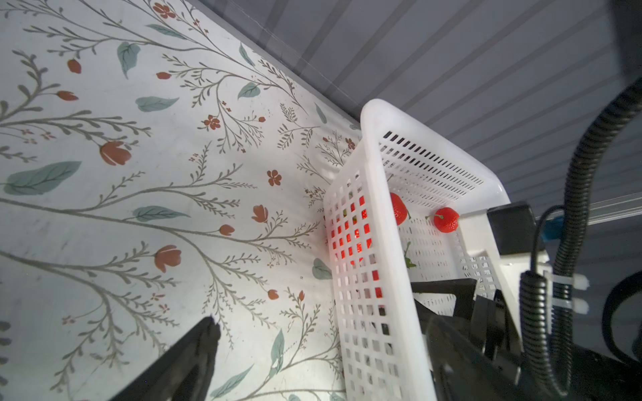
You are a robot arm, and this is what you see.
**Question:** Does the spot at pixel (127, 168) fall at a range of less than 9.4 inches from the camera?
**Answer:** yes

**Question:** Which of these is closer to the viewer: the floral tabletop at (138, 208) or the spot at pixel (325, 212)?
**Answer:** The floral tabletop at (138, 208), by the look of it.

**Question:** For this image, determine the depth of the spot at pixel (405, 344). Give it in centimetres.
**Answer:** It's about 11.2 centimetres away.

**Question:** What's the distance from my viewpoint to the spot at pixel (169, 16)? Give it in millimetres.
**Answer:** About 208 millimetres.

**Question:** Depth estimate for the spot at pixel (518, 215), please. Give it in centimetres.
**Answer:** 14.8 centimetres, roughly.

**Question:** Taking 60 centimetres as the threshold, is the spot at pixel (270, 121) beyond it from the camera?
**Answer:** no

